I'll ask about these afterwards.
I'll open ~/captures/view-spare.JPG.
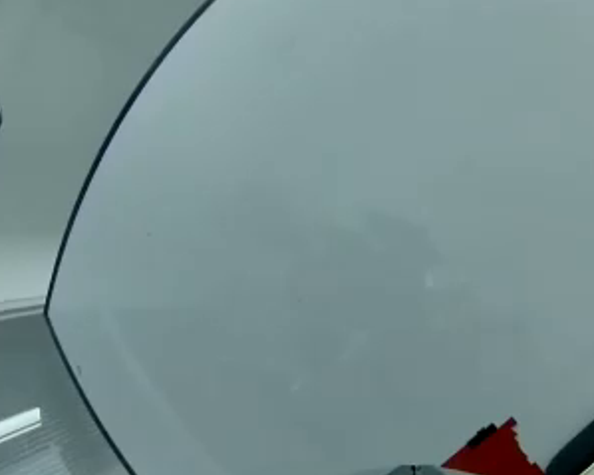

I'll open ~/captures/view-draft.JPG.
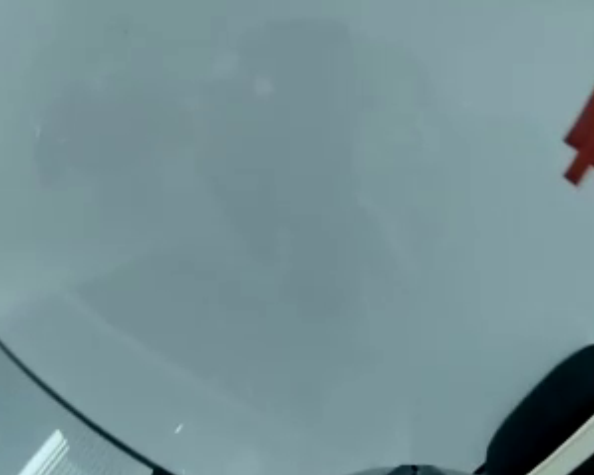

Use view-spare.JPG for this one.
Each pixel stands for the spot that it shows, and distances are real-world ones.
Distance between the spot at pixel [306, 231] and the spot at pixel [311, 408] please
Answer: ~18cm
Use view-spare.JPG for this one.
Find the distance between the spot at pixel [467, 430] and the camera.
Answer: ~21cm
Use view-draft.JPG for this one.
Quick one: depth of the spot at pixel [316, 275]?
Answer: ~16cm
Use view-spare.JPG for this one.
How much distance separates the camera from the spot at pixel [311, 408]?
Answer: ~29cm
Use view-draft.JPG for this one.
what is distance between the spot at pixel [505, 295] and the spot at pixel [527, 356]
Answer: ~4cm
